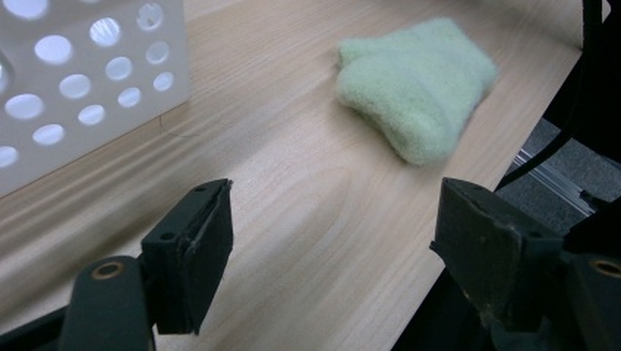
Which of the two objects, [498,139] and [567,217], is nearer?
[498,139]

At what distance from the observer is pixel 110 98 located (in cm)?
11.8

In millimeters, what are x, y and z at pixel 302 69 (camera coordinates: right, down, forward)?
(-5, -62, 185)

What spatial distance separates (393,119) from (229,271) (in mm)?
104

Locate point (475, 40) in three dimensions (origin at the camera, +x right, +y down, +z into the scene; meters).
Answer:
(0.124, -0.103, 0.238)

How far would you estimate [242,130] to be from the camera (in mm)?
155

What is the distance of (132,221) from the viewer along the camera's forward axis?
12.3 centimetres

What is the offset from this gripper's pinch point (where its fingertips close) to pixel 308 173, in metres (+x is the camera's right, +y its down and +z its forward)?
(-0.011, -0.009, 0.038)

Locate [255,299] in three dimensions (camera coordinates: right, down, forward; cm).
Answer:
(-2.1, 4.6, 11.9)

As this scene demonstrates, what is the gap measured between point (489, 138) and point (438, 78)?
0.05 meters

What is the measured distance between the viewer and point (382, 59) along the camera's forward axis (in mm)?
170

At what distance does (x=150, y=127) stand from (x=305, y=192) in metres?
0.08

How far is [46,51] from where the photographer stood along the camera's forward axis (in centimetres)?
9.0

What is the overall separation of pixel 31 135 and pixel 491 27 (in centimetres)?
30.0

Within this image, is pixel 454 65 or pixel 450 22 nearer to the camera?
pixel 454 65

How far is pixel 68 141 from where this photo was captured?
11.8 centimetres

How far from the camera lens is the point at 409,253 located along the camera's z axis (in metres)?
0.14

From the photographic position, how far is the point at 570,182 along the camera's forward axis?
1.14 m

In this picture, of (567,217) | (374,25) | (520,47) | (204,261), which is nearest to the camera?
(204,261)

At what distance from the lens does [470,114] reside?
0.20m

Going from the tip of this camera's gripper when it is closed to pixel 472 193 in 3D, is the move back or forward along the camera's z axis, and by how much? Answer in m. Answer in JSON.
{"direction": "back", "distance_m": 0.036}

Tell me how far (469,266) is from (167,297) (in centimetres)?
7.0

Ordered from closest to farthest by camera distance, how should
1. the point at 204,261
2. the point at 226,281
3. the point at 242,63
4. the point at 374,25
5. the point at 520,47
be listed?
1. the point at 204,261
2. the point at 226,281
3. the point at 242,63
4. the point at 374,25
5. the point at 520,47

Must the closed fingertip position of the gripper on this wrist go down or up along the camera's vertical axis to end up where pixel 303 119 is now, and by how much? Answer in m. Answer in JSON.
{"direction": "up", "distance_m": 0.037}

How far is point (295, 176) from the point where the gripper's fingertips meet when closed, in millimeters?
40

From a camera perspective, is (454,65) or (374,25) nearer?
(454,65)

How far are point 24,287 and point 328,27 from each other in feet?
0.67
